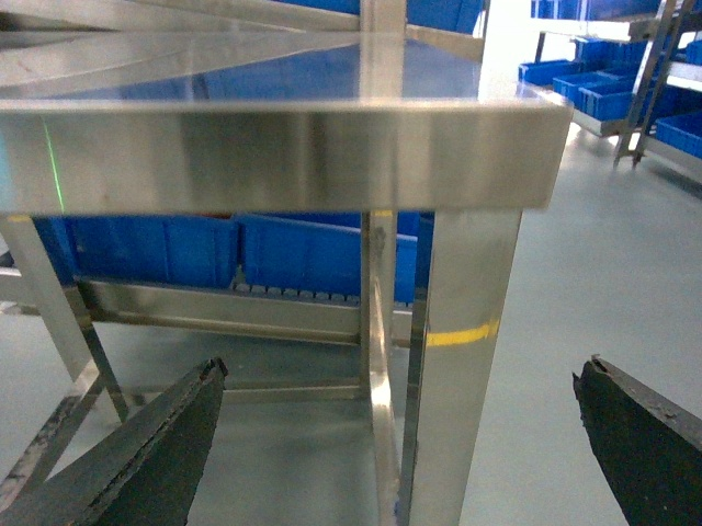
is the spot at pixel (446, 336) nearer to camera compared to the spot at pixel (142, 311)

Yes

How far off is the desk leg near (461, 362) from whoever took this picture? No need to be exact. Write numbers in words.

Two hundred thirty-two millimetres

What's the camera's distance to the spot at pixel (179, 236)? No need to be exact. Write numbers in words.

Eight hundred ninety-three millimetres

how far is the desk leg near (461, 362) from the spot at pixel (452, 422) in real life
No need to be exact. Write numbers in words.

Forty-four millimetres

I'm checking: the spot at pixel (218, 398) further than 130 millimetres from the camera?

No

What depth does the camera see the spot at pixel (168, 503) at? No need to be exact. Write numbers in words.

Eighty-one millimetres

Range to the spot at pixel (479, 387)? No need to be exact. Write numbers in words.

Two hundred forty-one millimetres

